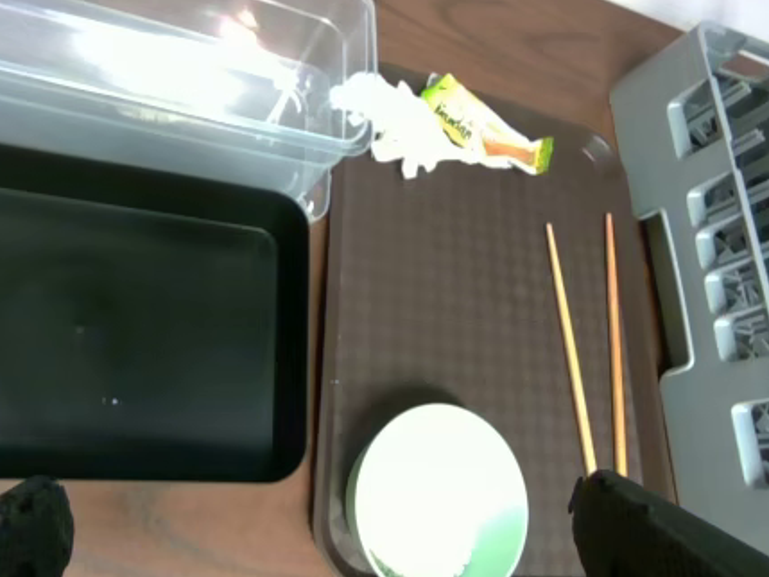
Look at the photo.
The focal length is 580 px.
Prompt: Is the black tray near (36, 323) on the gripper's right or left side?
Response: Should be left.

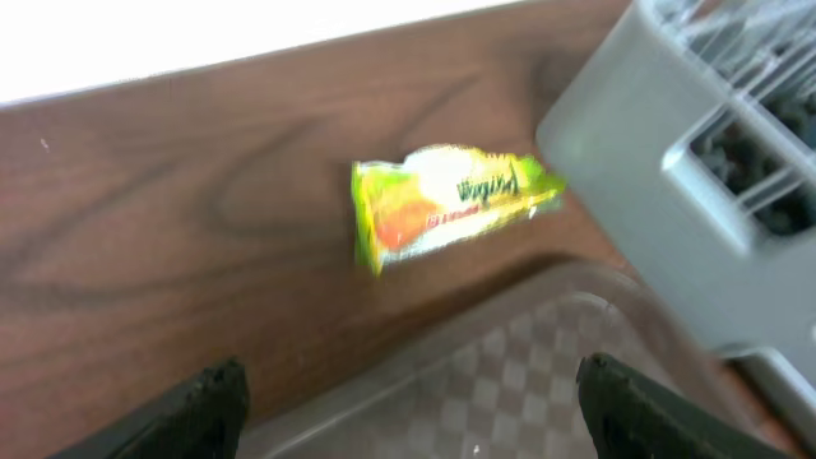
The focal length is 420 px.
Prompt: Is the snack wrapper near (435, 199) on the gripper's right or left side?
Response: Should be right.

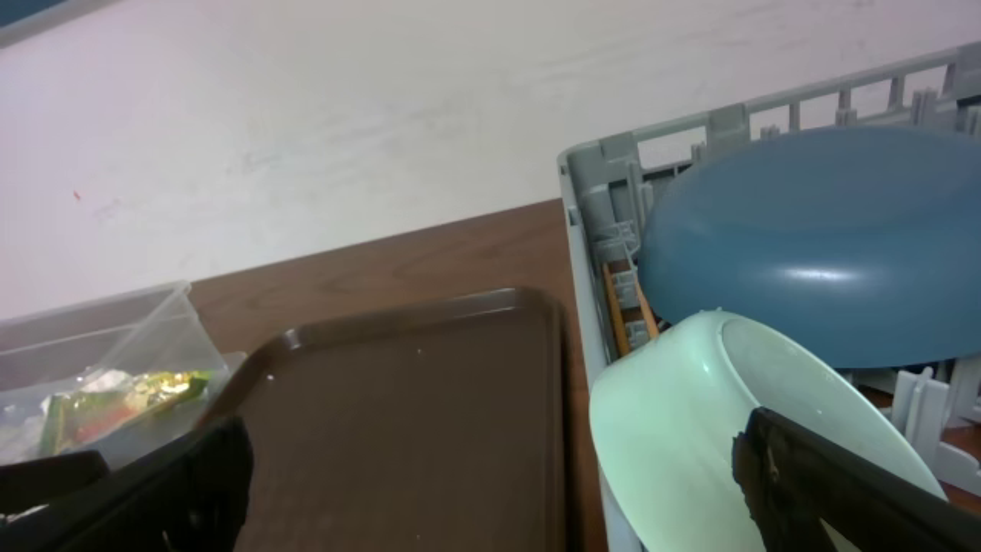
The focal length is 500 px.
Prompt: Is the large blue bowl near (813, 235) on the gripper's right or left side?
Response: Should be right.

